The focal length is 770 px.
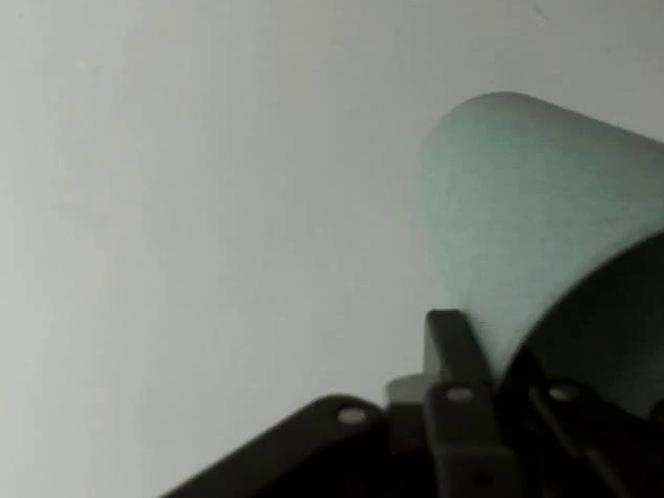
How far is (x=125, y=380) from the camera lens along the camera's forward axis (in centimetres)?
44.7

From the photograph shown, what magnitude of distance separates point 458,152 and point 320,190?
0.226 metres

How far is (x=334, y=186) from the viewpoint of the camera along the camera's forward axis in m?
0.428

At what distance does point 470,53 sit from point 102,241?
0.751 feet

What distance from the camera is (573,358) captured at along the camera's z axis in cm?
22.1

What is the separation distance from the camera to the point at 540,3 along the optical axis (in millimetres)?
410

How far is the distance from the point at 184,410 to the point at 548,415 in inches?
14.05

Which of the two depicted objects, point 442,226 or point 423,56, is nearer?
point 442,226

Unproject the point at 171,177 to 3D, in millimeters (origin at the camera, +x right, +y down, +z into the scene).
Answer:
(-90, -40, 430)

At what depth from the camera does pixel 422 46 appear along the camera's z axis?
1.365ft

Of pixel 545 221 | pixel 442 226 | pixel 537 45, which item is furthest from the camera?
pixel 537 45

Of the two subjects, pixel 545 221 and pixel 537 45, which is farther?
pixel 537 45

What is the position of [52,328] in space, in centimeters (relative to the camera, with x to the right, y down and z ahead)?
(-16.1, 4.6, 44.4)

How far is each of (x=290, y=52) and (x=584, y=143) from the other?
0.882 ft

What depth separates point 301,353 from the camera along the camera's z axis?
0.442 m

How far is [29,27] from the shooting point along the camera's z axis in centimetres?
42.3

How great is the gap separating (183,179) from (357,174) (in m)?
0.097

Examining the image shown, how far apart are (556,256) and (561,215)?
13mm

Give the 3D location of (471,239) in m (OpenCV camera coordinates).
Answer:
(0.031, -0.002, 0.174)

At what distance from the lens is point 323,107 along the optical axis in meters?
0.423

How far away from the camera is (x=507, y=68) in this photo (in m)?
0.415

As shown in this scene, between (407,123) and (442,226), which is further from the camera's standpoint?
(407,123)

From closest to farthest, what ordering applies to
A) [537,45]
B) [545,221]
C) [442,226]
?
[545,221] → [442,226] → [537,45]
